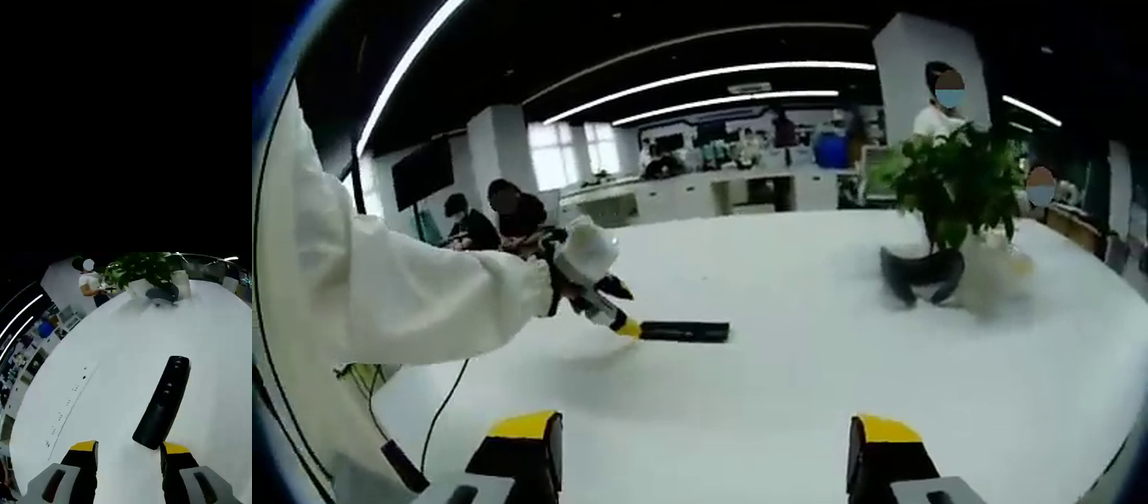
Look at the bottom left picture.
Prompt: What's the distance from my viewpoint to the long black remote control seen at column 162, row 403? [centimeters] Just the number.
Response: 15

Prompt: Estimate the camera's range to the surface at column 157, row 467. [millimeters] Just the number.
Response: 109

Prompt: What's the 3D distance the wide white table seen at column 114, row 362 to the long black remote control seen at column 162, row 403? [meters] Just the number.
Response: 0.16

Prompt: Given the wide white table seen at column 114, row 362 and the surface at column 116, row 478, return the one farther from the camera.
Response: wide white table seen at column 114, row 362

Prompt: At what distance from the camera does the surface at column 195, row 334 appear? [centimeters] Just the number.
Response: 21

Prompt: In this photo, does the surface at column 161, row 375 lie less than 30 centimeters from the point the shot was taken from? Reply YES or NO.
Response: YES

